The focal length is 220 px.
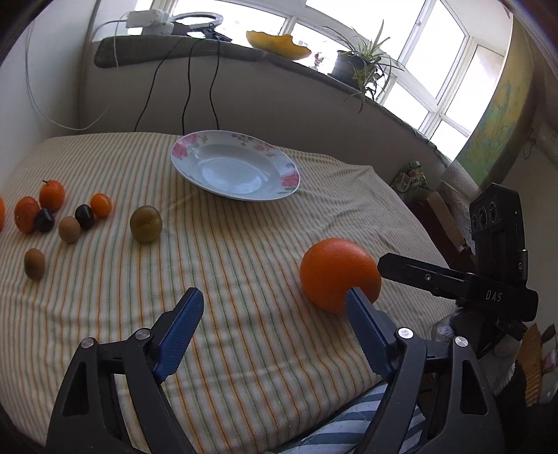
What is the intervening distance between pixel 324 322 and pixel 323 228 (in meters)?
0.130

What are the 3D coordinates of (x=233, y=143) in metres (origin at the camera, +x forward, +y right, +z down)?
(0.319, -0.067, -0.142)

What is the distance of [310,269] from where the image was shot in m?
0.171

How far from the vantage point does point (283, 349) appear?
151 mm

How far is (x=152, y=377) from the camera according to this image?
47mm

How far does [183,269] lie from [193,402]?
0.109 meters

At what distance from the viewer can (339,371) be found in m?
0.145

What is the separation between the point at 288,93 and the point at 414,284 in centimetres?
53.6

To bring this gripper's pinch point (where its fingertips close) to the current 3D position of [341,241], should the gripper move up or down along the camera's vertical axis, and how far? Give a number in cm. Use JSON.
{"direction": "up", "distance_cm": 2.7}

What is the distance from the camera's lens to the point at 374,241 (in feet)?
0.980

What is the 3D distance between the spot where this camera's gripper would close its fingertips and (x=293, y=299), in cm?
6.5

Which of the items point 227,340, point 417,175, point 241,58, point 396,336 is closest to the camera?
point 396,336

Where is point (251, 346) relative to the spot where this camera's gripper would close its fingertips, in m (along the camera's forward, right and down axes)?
(0.014, -0.017, 0.051)

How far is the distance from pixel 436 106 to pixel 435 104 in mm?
26

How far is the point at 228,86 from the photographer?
1.371 ft

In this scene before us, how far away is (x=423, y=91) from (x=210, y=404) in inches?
84.59

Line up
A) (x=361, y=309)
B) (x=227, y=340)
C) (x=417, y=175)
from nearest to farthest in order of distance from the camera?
(x=361, y=309)
(x=227, y=340)
(x=417, y=175)

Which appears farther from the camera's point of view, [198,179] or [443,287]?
[198,179]

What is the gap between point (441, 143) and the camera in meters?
1.501

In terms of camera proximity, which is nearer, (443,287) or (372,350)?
(372,350)

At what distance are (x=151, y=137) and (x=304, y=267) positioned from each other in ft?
1.052

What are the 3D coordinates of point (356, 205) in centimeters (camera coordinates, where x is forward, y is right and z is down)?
(35.9, 14.5, -4.9)

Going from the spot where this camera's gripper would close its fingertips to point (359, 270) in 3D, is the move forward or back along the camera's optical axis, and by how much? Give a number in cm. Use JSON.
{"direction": "forward", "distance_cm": 3.0}

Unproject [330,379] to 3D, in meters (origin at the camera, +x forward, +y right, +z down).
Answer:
(0.138, 0.045, 0.117)

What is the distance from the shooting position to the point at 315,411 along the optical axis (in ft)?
0.386

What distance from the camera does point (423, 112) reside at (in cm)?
140.5

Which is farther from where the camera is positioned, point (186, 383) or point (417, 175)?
point (417, 175)
